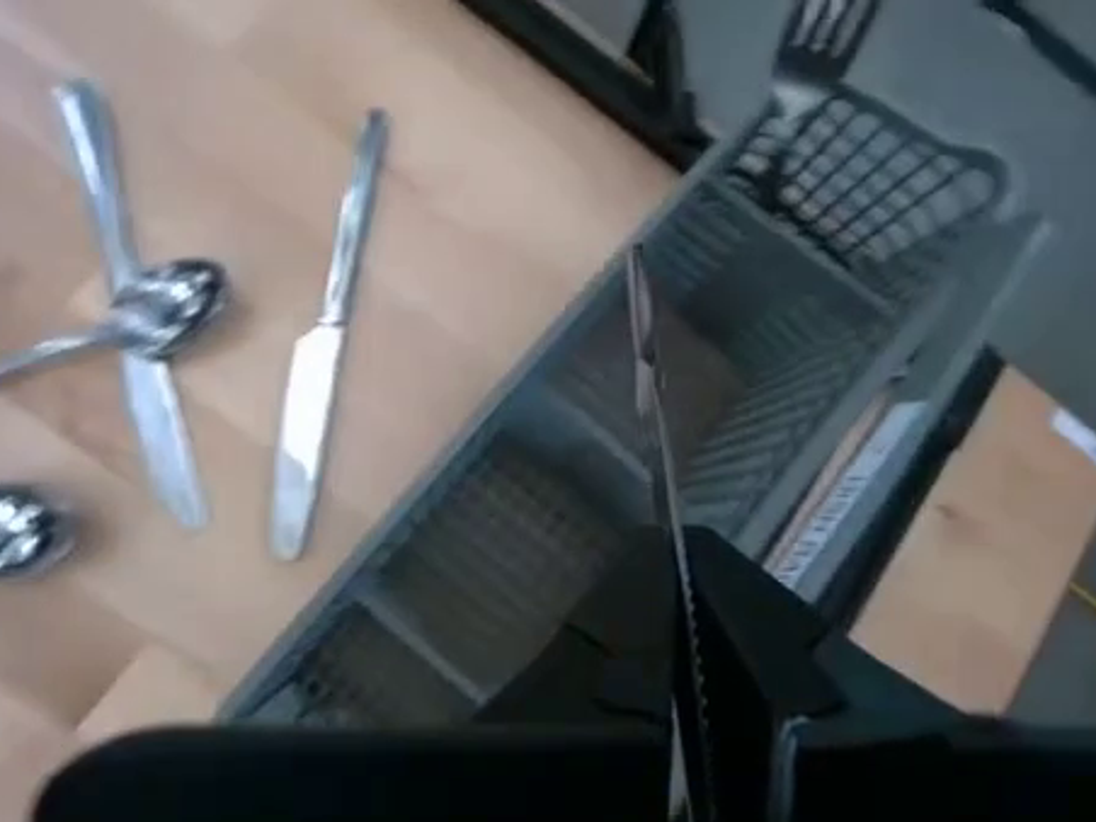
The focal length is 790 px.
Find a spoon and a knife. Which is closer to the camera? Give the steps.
Spoon: pixel (3, 537), depth ≈ 31.6 cm
Knife: pixel (316, 355), depth ≈ 37.2 cm
Comparison: 31.6 < 37.2
Closer: spoon
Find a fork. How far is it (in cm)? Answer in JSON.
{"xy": [801, 81], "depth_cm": 28.9}
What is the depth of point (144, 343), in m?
0.343
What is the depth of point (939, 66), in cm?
153.9
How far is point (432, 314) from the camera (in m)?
0.389
